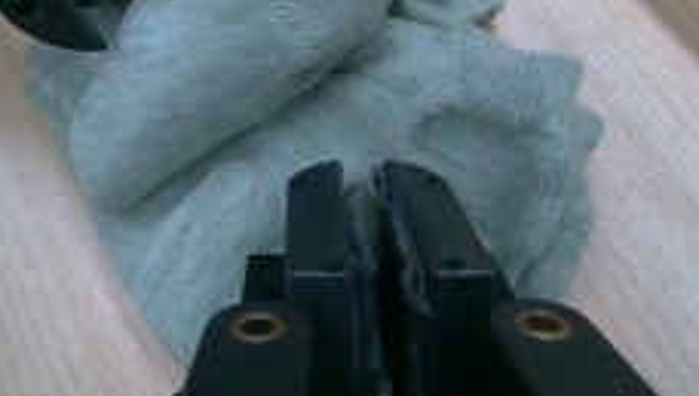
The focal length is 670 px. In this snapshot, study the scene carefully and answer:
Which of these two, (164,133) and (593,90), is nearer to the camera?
(164,133)

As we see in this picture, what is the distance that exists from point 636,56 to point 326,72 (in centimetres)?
6.6

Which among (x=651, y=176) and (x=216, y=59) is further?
(x=651, y=176)

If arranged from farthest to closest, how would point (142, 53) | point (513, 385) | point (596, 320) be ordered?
point (596, 320) → point (142, 53) → point (513, 385)

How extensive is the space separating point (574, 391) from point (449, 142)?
0.047 meters

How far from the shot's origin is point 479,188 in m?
0.096

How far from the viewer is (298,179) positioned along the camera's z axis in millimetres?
88

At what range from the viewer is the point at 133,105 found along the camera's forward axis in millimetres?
84

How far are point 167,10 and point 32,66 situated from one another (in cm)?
4.5

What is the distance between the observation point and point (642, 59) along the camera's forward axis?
124 mm

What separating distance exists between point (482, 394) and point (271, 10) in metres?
0.056

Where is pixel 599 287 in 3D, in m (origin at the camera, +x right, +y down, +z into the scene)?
(0.041, 0.015, 0.113)

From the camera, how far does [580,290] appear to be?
113 millimetres

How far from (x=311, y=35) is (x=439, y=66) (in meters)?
0.020

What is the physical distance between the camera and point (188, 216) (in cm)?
9.6

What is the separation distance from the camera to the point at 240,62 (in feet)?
0.283

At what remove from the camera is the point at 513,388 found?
5.9 centimetres

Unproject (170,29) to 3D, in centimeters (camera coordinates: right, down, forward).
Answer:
(-2.4, -2.3, 8.7)

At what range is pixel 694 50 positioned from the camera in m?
0.124

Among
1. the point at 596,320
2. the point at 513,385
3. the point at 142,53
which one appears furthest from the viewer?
the point at 596,320

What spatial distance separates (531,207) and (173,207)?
51 millimetres

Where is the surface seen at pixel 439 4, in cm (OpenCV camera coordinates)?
(1.4, -3.0, 10.3)
